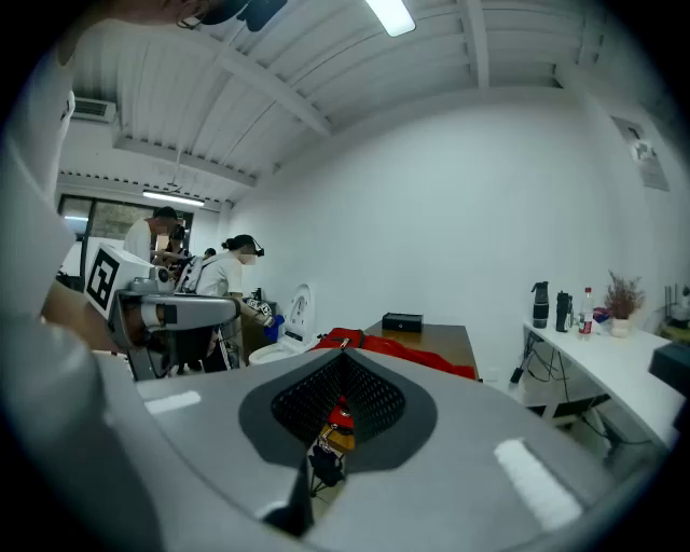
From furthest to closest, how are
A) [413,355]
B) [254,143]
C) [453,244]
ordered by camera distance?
[254,143] > [453,244] > [413,355]

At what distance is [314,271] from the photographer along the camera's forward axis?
1613mm

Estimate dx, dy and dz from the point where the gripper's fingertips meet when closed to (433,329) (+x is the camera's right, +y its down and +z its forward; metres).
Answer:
(0.536, 0.286, 0.776)

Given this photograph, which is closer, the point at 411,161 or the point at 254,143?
the point at 411,161

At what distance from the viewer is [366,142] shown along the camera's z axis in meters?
1.332

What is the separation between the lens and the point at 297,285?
1.761 metres

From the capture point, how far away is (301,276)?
172.2 cm

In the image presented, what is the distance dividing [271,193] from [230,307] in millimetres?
2763

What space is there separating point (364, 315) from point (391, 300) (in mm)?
255

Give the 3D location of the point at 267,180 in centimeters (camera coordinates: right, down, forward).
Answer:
(-136.8, -162.3, 247.5)

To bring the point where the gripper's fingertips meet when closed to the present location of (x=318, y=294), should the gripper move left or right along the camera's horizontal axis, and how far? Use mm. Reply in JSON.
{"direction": "left", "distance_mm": 258}

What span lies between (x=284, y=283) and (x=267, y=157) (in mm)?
2176

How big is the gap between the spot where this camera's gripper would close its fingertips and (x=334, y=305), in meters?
1.349

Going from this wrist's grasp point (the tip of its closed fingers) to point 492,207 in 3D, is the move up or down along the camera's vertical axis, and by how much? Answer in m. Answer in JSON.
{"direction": "up", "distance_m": 0.465}

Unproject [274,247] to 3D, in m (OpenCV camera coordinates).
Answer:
(-0.984, -0.353, 2.120)

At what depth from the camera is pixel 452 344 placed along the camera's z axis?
648mm

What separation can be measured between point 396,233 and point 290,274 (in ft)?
4.161

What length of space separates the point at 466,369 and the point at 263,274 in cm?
245.7

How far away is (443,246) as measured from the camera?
3.148 feet

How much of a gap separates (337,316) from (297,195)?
1.545m

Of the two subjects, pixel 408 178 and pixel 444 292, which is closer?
pixel 444 292

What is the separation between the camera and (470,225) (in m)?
0.861

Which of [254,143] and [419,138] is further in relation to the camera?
[254,143]

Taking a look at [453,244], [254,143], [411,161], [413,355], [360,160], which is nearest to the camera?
[413,355]

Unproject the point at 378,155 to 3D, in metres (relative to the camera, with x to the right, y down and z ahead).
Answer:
(0.292, -1.041, 1.249)

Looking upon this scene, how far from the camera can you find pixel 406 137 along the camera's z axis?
43.20 inches

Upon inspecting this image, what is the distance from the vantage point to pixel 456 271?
2.985ft
